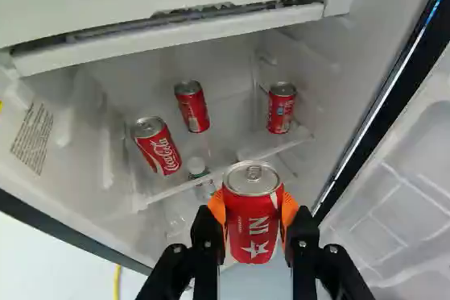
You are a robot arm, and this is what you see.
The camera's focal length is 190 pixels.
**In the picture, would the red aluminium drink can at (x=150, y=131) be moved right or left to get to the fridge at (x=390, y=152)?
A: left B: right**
B

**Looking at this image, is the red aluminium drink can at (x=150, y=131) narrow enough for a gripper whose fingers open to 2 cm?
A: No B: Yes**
A

